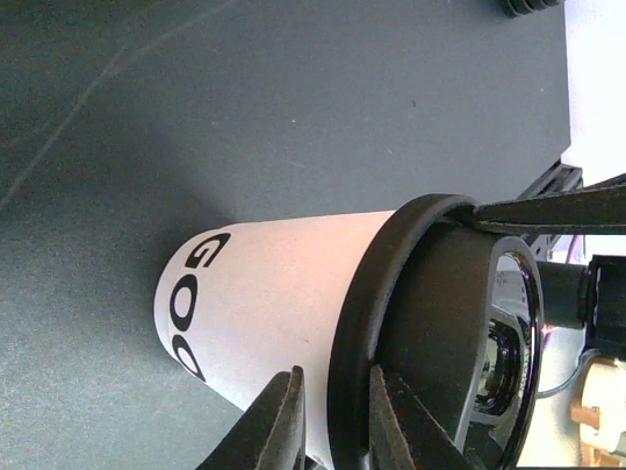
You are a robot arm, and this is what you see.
How far is the white paper coffee cup located at <267, 305> from me, looking through this camera (centimetres)?
The depth is 11.9 cm.
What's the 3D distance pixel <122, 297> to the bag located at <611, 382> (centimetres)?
No bag in view, so I can't say.
